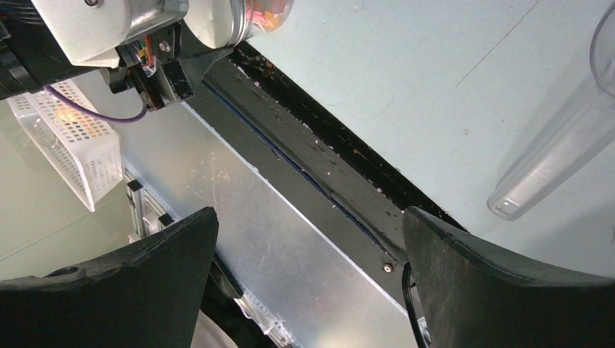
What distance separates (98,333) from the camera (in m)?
0.068

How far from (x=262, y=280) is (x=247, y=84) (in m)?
0.392

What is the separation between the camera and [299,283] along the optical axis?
1.687 feet

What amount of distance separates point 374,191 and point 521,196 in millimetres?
129

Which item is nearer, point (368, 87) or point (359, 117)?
point (368, 87)

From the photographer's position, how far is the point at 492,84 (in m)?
0.214

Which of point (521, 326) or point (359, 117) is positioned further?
point (359, 117)

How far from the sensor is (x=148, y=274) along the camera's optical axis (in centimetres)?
8.8

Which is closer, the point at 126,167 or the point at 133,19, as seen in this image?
the point at 133,19

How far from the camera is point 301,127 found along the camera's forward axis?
343 millimetres

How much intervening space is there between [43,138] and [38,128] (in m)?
0.027

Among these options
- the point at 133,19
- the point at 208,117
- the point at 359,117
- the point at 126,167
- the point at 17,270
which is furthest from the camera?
the point at 17,270

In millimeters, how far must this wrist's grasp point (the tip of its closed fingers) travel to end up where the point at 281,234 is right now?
336

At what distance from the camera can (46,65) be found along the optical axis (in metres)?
0.164

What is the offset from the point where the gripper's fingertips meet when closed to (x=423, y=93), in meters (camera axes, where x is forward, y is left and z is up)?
(0.097, -0.091, 0.082)

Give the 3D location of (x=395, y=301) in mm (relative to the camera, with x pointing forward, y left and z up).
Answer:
(385, -106, -157)

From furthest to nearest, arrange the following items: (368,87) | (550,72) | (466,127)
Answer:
(368,87) → (466,127) → (550,72)

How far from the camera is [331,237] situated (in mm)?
399

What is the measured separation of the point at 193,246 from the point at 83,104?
76.2 cm

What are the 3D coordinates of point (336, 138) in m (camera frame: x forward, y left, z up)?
(0.336, -0.028, 0.039)

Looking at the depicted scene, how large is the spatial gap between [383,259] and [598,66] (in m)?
0.255

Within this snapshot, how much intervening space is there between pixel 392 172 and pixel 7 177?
1697mm

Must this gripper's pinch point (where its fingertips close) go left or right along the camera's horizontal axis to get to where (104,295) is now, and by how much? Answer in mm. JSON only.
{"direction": "left", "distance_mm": 46}

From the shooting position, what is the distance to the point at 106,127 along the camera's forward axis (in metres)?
0.686

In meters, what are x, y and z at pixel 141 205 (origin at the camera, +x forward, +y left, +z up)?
(0.802, 0.435, -0.080)

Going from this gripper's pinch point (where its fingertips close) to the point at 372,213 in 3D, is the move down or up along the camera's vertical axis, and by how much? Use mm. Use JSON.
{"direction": "down", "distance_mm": 24}

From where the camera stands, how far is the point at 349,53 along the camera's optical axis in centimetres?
26.8
